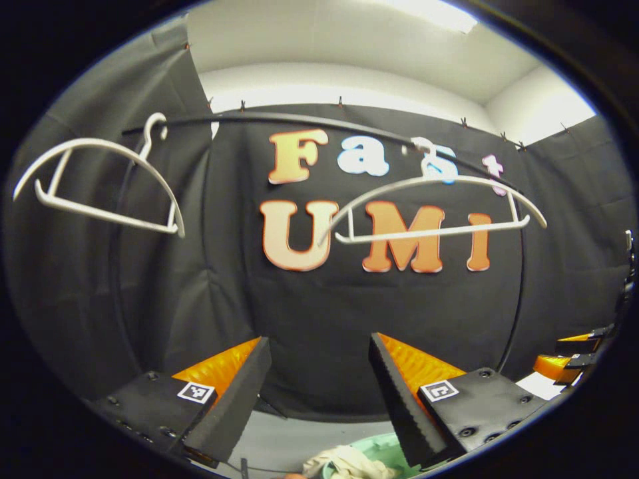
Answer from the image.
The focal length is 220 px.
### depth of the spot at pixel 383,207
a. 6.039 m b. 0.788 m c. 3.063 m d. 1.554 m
b

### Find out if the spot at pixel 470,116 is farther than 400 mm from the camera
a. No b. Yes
b

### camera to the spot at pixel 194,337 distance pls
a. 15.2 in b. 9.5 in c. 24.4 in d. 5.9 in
c

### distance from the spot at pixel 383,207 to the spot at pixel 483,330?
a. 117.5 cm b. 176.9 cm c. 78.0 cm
c

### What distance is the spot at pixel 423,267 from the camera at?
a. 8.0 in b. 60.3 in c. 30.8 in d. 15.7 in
c

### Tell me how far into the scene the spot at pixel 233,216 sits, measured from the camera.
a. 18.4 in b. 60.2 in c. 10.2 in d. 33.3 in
d

